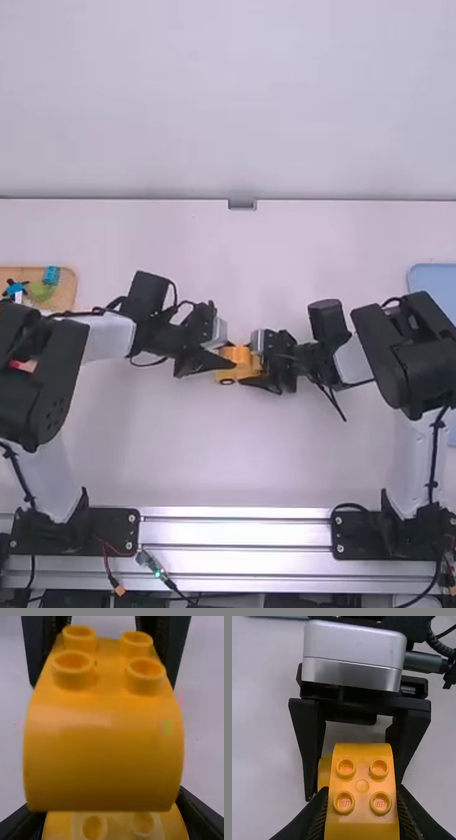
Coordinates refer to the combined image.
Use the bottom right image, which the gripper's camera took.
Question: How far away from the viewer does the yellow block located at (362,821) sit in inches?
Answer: around 3.1 inches

